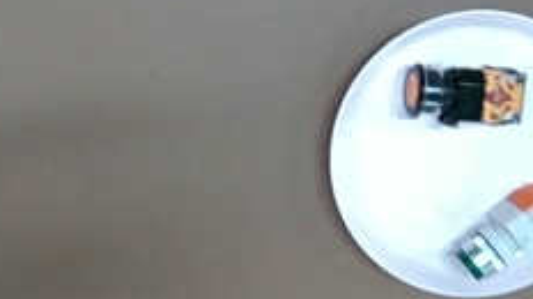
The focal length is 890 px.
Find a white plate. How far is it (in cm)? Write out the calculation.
Position in the image: (416, 182)
Edge pixels: (477, 12), (477, 295)
Size in pixels = 295 − 12 = 283 px
True size ≈ 18.2 cm
Distance from the camera = focal length × true size ÷ size in pixels = 890 × 18.2 ÷ 283 = 57.2 cm
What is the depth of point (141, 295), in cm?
60.5
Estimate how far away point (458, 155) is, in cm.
57.9
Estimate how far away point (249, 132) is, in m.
0.584
